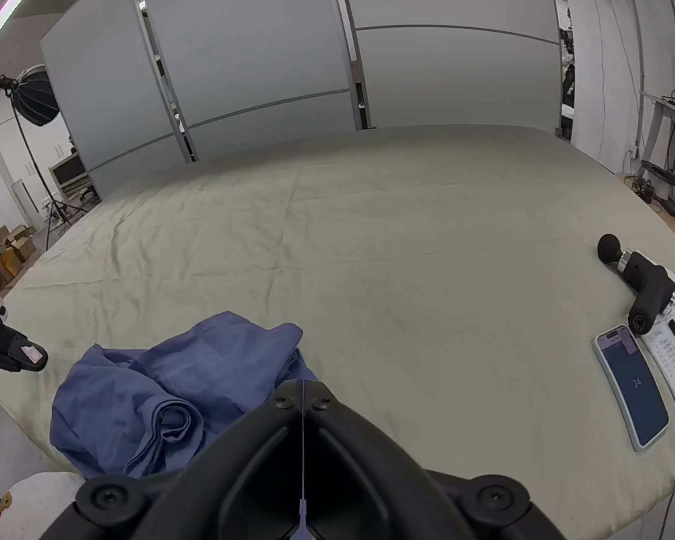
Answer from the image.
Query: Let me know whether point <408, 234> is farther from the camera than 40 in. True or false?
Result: False
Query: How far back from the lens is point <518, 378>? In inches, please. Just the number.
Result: 9.4
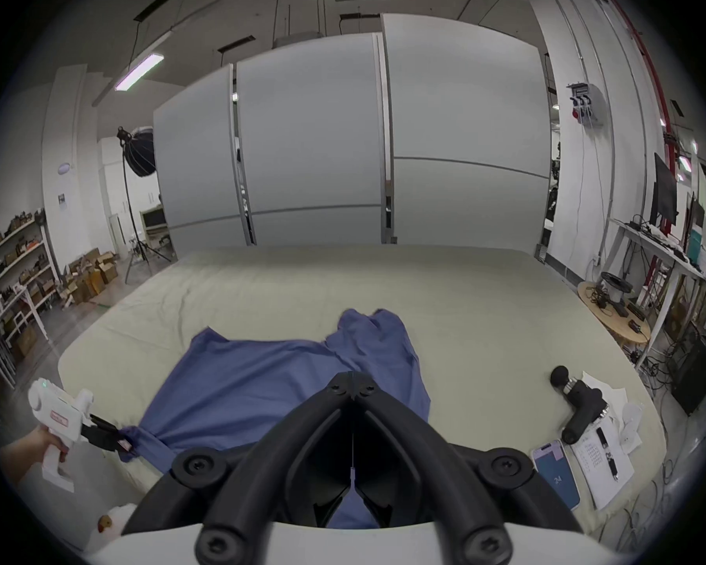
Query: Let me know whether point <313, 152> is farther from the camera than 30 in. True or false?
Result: True
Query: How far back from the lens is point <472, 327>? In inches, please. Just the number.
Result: 20.0
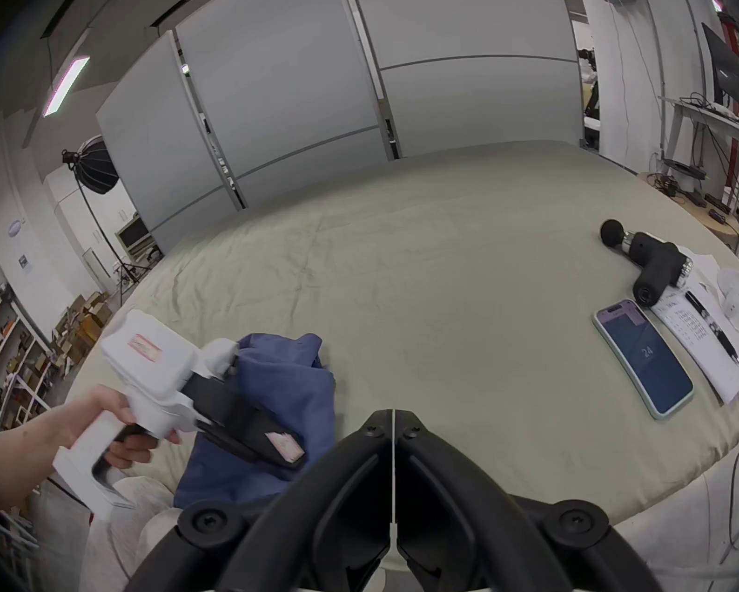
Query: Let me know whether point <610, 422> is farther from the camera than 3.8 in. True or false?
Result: True
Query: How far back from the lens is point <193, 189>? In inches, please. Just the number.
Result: 58.1
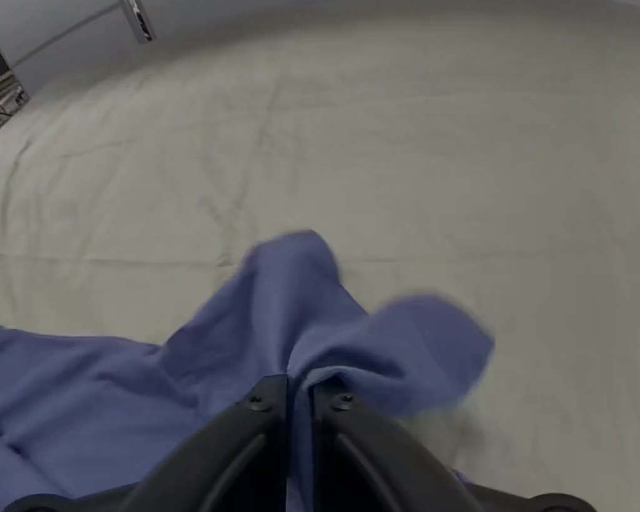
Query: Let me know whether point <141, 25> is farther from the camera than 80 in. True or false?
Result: False
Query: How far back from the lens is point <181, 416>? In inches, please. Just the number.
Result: 7.3
